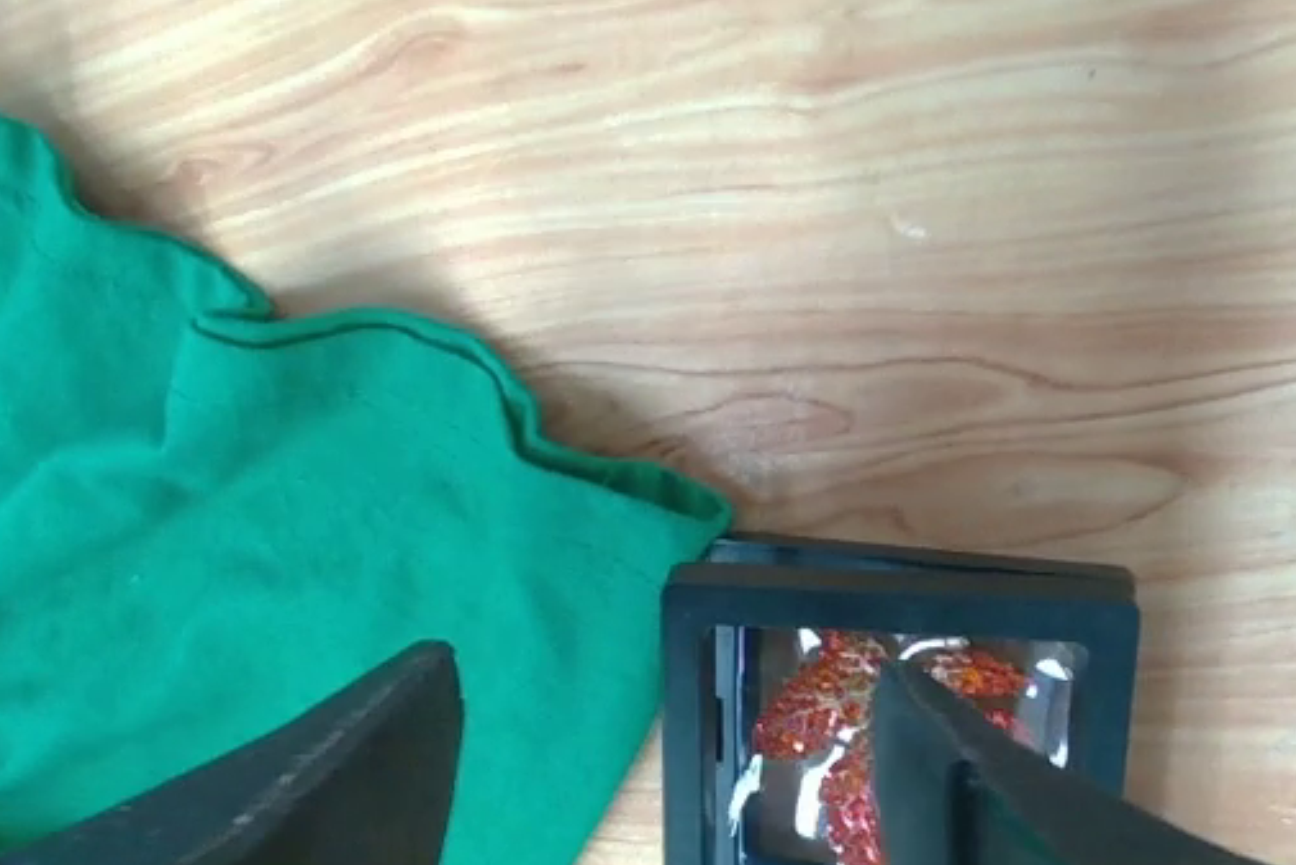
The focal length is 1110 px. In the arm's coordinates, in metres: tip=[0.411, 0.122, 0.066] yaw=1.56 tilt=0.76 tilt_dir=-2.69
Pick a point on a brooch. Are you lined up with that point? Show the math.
Brooch: at (817, 702)
Spot straight below the gripper: (729, 622)
Error right in the image ≈ 0.010 m
Error up in the image ≈ -0.016 m
Image right, in the arm's axes = (cos(yaw), sin(yaw)) = (cos(1.56), sin(1.56)) = (0.011, 1.000)
Image up, in the arm's axes = (-sin(yaw), cos(yaw)) = (-1.000, 0.011)
Move = error right × image right + error up × image up = 0.010 × (0.011, 1.000) + (-0.016) × (-1.000, 0.011) = (0.016, 0.010) m
Target = tip + move = (0.411, 0.122) + (0.016, 0.010) = (0.427, 0.132) m
Distance to move = √(0.016² + 0.010²) = 0.019 m
Lined up (within 0.02 m)? 0.019 < 0.02, so yes
